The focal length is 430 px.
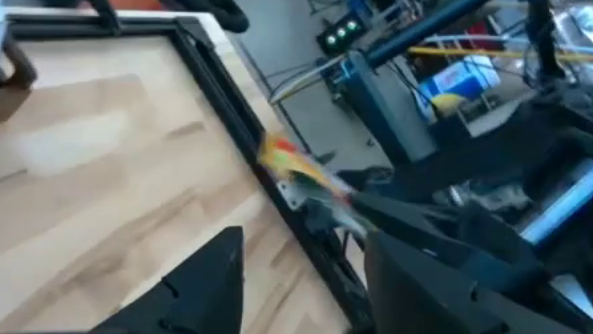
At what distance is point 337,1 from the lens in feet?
16.412

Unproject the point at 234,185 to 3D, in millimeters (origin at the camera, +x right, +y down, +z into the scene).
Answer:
(-89, 26, 605)

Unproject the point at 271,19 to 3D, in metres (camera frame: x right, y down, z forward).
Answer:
(-0.222, -1.276, 3.734)

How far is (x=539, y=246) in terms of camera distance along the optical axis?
0.209 metres

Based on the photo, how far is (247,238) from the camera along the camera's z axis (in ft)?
1.882

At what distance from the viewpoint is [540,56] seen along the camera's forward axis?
3.428 feet

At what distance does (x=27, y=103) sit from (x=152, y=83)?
18.9 centimetres

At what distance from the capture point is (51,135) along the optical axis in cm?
39.9

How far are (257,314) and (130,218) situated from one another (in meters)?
0.196

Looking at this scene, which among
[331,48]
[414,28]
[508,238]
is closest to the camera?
[508,238]

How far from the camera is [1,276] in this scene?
1.004 ft

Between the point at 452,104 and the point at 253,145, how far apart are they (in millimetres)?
760

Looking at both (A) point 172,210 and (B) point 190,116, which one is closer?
(A) point 172,210

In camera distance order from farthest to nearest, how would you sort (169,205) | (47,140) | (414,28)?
1. (414,28)
2. (169,205)
3. (47,140)

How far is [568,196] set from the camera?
0.211m

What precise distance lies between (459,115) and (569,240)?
1.073m

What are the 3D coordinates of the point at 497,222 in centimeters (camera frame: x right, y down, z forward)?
(9.7, 2.7, 21.4)

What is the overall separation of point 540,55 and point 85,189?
1046 mm

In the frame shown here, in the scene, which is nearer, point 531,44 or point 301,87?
point 531,44

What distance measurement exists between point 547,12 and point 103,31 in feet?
2.892

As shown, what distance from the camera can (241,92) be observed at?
71.7cm

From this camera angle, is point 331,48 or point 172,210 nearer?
point 172,210

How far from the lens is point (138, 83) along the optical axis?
1.777 feet
